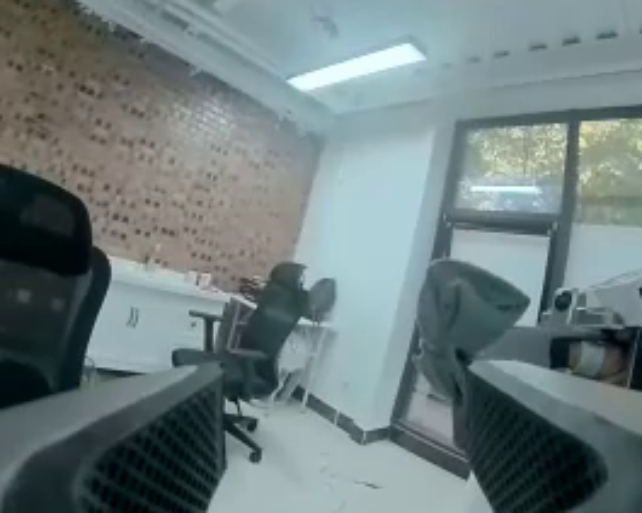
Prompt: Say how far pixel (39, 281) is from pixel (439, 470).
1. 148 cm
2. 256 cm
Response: 2

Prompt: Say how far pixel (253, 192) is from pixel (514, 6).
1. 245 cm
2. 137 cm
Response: 1

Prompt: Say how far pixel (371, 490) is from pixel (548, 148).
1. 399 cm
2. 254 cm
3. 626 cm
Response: 2

